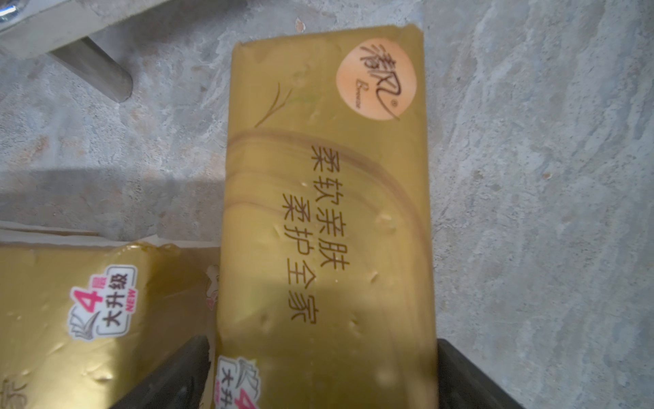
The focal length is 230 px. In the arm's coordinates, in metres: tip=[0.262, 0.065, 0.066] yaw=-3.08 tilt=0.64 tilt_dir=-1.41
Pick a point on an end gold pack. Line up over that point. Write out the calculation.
End gold pack: at (328, 320)
Spot straight below the gripper: (319, 346)
Error right in the image ≈ 0.004 m
Error up in the image ≈ 0.015 m
Image right, in the arm's axes = (cos(yaw), sin(yaw)) = (cos(-3.08), sin(-3.08)) = (-0.998, -0.062)
Image up, in the arm's axes = (-sin(yaw), cos(yaw)) = (0.062, -0.998)
Move = error right * image right + error up * image up = 0.004 * (-0.998, -0.062) + 0.015 * (0.062, -0.998) = (-0.003, -0.015) m
Target = tip + move = (0.262, 0.065) + (-0.003, -0.015) = (0.259, 0.050) m
Distance to move = sqrt((-0.003)^2 + (-0.015)^2) = 0.015 m
Lined up already (within 0.02 m)? 0.015 < 0.02, so yes
